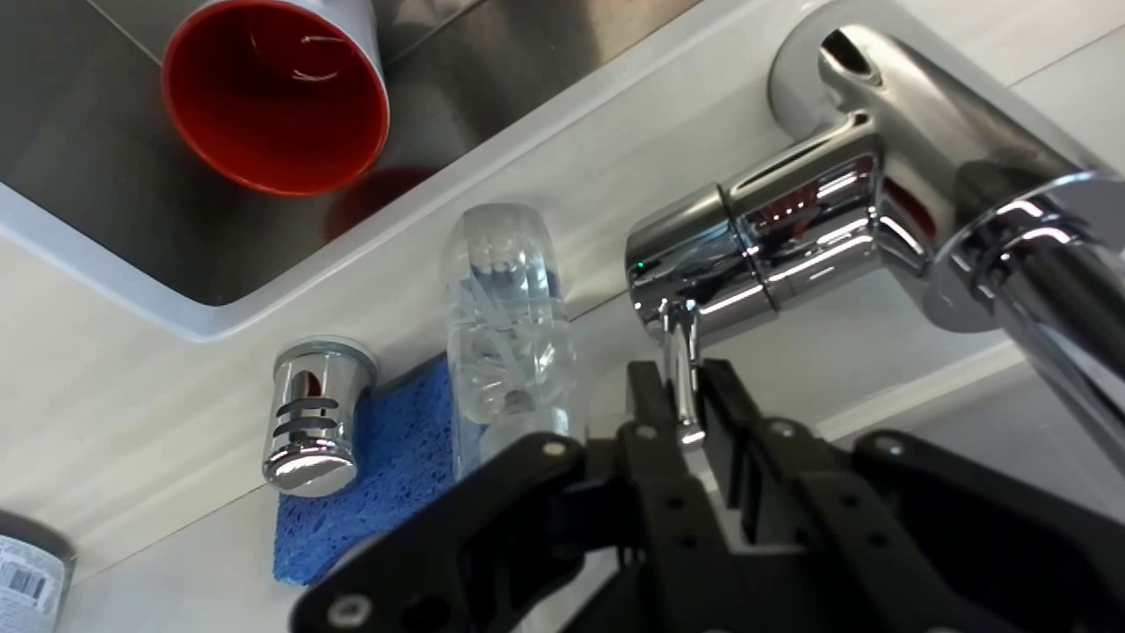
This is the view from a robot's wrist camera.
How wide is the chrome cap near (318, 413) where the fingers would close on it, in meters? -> 0.035m
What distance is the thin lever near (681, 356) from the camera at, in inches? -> 6.8in
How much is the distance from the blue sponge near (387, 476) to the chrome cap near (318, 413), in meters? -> 0.038m
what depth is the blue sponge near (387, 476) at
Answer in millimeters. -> 271mm
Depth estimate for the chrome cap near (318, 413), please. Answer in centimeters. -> 26.5cm
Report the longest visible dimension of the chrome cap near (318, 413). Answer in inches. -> 2.7in
